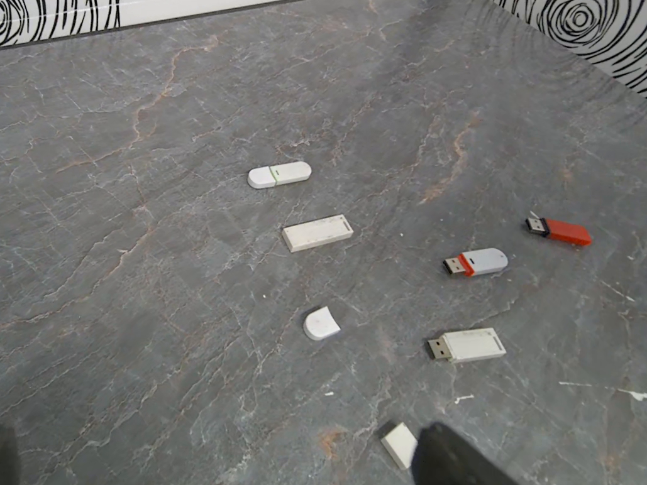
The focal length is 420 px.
Prompt: Is the spot at x=594, y=63 out past 170 cm from the camera? Answer yes or no.
Response: no

Prompt: Is the spot at x=293, y=308 out past 60 cm from the camera? Answer yes or no.
Response: no

Prompt: Is the spot at x=216, y=0 out past 20 cm from the camera? Answer yes or no.
Response: yes

Prompt: Is the spot at x=421, y=375 out past 61 cm from the camera? Answer yes or no.
Response: no

Prompt: Is the spot at x=264, y=133 out past 21 cm from the camera? Answer yes or no.
Response: yes

Prompt: Is the spot at x=7, y=156 out past 60 cm from the camera? Answer yes or no.
Response: no

Prompt: What's the camera's distance to the spot at x=199, y=387?
Response: 25.7 cm

Prompt: Could you tell me how far apart the spot at x=421, y=375 and the spot at x=594, y=63 really are?
Response: 63.3 cm

